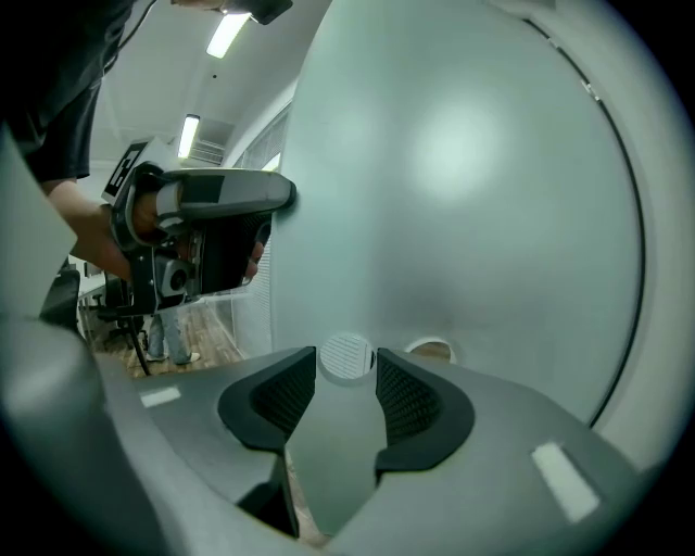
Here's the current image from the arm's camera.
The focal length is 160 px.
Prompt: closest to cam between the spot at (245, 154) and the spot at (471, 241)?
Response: spot at (471, 241)

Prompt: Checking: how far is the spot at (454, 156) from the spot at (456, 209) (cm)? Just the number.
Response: 14.8

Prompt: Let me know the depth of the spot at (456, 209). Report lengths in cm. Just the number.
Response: 34.7

